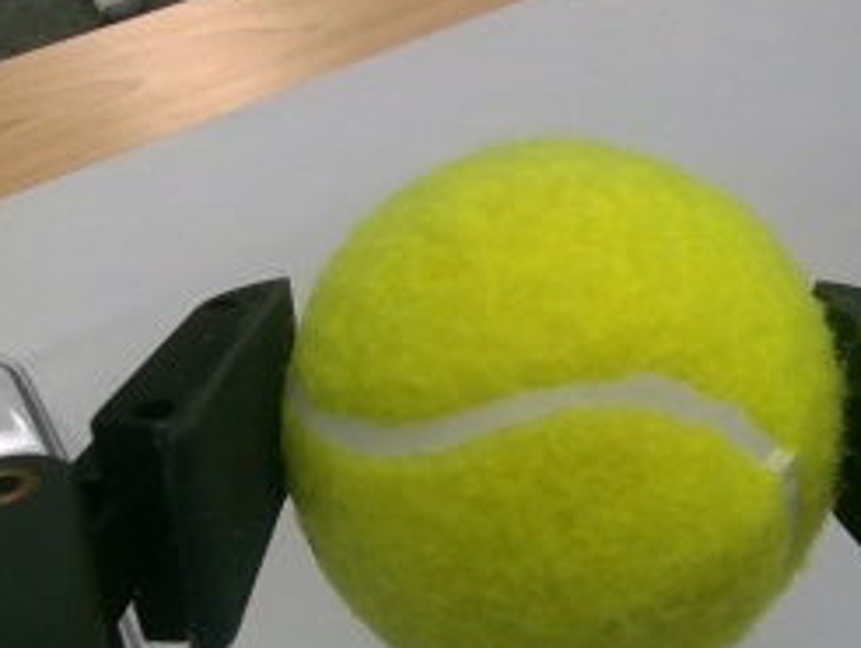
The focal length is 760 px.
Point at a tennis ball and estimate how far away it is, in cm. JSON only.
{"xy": [565, 394], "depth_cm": 7.9}
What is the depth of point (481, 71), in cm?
30.8
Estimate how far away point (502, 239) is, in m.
0.084
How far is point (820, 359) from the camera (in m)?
0.091
